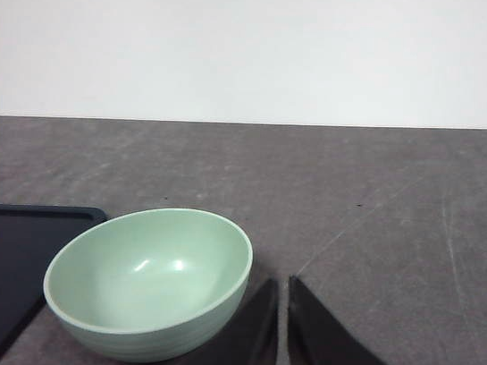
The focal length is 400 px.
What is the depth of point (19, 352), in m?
0.276
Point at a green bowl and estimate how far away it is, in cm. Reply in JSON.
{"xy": [150, 280], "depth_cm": 33.6}
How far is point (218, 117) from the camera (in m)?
0.728
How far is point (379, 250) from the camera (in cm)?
38.8
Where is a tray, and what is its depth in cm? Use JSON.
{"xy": [24, 250], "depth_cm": 37.4}
